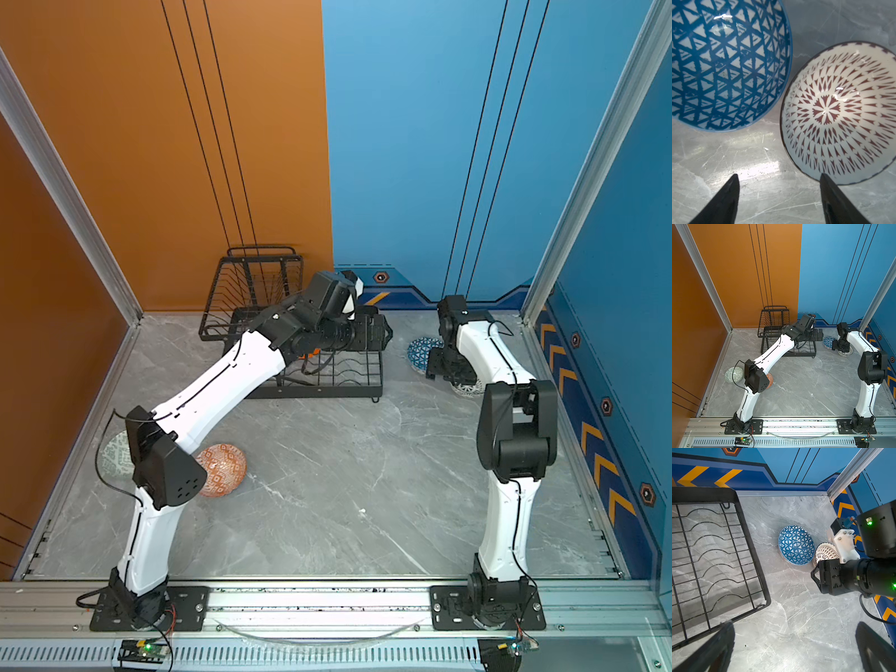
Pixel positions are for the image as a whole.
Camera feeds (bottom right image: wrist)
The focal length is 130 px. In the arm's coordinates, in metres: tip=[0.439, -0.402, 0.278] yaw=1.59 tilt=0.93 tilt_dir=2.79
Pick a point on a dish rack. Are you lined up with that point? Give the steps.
Dish rack: pixel (753, 545)
Spot straight below the gripper: (748, 617)
Offset right in the image ~ -0.018 m (measured in the arm's xy plane; from this camera angle, the point appears right of the landing spot)
Offset up in the image ~ 0.148 m
Image right, in the arm's axes = (cos(yaw), sin(yaw)) = (cos(1.59), sin(1.59)) = (-0.019, 1.000)
Image up, in the arm's axes = (-sin(yaw), cos(yaw)) = (-1.000, -0.019)
Move = offset right * image right + offset up * image up = -0.018 * (-0.019, 1.000) + 0.148 * (-1.000, -0.019) = (-0.148, -0.021) m
Goal = tip + move = (0.439, -0.402) + (-0.148, -0.021) = (0.291, -0.423) m
Distance to move = sqrt((-0.148)**2 + (-0.021)**2) = 0.149 m
Lined up (within 0.02 m)? 0.149 >= 0.02, so no
